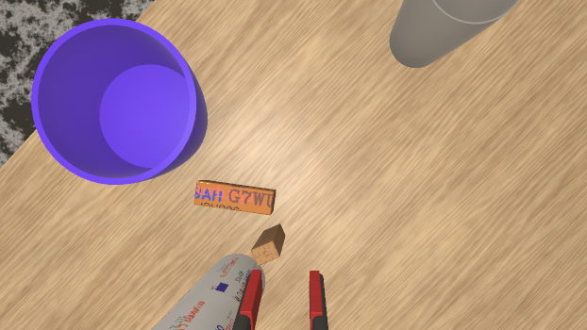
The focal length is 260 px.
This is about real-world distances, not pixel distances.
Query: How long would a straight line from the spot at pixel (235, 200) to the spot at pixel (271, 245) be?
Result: 6 centimetres
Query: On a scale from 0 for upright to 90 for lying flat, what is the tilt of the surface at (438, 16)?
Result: 1°
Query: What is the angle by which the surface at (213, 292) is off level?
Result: 90°
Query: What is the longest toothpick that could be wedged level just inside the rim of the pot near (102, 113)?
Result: 11 centimetres
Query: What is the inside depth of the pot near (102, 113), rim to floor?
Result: 5 centimetres
